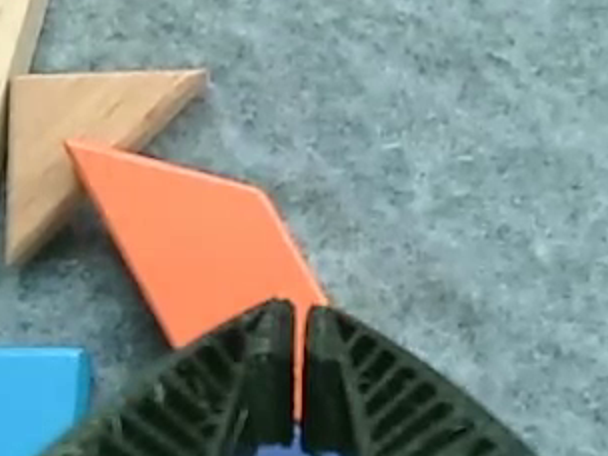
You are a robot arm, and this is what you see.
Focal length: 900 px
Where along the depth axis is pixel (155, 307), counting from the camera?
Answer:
147 millimetres
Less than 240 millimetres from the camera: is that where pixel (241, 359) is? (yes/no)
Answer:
yes
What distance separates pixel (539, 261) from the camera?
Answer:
164 millimetres
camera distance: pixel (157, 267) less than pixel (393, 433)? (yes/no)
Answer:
no
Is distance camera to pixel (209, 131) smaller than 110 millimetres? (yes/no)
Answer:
no
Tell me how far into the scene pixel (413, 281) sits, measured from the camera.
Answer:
163 millimetres
